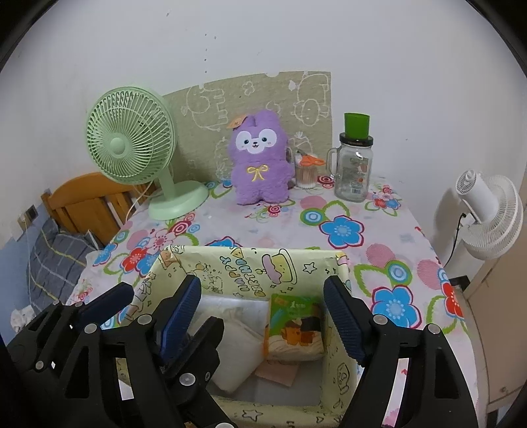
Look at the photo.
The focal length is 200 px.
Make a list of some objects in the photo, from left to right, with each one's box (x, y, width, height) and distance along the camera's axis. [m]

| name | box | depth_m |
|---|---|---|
| green desk fan | [86, 87, 122, 133] | 0.282 |
| white plastic bag | [188, 304, 76, 89] | 0.174 |
| purple plush toy | [228, 110, 66, 95] | 0.412 |
| green snack package | [264, 294, 60, 67] | 0.171 |
| glass jar | [326, 133, 47, 69] | 0.380 |

